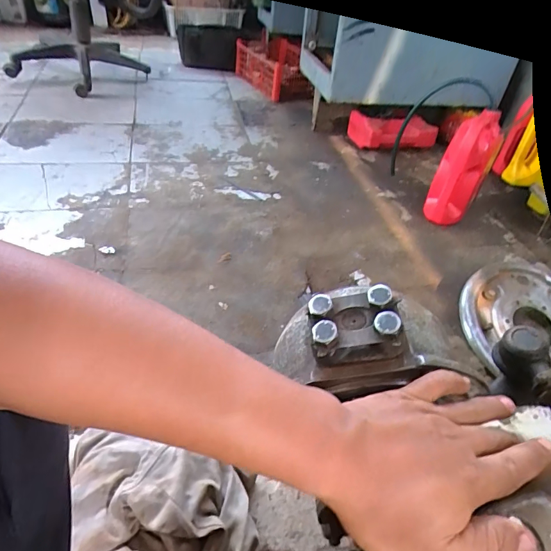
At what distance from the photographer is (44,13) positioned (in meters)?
1.452

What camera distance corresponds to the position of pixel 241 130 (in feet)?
4.212

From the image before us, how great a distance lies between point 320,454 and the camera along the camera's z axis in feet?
0.682

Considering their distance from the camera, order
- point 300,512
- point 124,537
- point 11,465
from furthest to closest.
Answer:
point 300,512 > point 124,537 > point 11,465

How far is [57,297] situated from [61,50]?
1.423 m

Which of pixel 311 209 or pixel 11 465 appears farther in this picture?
pixel 311 209

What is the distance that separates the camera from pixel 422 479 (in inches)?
8.50

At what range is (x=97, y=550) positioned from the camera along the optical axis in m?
0.452

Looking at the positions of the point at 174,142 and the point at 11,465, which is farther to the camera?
the point at 174,142

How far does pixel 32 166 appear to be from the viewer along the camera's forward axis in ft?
3.431

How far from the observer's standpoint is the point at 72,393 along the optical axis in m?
0.180

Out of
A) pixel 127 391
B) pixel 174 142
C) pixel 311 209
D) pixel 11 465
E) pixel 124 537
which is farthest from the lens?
pixel 174 142

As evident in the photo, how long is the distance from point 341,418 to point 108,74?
1.514 meters

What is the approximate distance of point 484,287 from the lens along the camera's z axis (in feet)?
2.655

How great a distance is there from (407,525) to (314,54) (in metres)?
1.176

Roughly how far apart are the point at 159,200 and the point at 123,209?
0.099 m

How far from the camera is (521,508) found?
245mm

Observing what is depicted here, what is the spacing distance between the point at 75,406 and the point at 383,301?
0.205 metres

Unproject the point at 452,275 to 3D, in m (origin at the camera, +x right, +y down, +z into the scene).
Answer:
(0.389, -0.001, 0.899)

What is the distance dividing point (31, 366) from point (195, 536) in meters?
0.391

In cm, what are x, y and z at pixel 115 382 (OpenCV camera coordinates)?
(-7.2, 4.8, 18.4)

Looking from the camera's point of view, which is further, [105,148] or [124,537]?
[105,148]

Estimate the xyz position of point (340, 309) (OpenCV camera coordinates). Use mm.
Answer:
(49, 26, 309)
